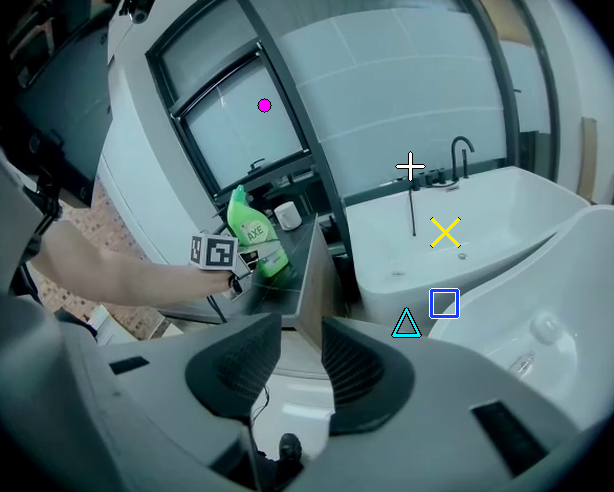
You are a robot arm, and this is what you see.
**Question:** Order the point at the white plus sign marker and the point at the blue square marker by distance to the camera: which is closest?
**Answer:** point at the blue square marker

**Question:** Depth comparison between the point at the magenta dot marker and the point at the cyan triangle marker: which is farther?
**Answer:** point at the magenta dot marker

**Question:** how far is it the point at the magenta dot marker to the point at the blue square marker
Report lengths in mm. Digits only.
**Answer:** 1400

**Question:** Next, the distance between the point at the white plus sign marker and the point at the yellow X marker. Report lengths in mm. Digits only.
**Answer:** 523

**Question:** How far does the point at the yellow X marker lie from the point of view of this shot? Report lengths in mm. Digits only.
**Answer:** 894

